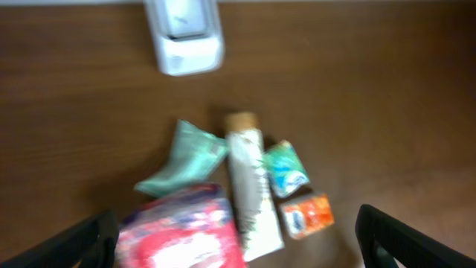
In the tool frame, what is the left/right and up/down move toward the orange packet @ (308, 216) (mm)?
right by 109, down by 207
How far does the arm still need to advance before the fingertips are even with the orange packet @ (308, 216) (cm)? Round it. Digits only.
21
